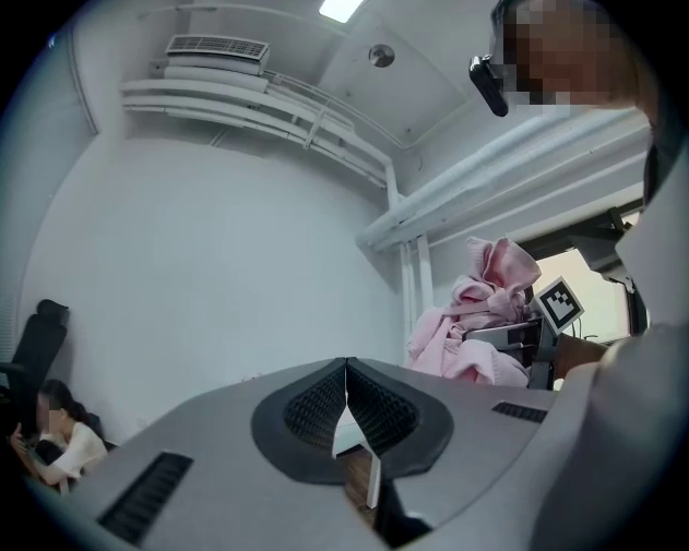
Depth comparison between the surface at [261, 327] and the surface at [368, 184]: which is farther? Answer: the surface at [368, 184]
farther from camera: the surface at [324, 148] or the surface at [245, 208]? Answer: the surface at [324, 148]
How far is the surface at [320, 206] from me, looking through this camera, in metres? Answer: 1.48 meters
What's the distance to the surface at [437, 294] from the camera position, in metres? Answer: 1.29 meters
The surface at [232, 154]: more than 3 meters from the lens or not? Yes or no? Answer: no
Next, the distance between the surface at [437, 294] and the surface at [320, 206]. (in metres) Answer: 1.31 meters
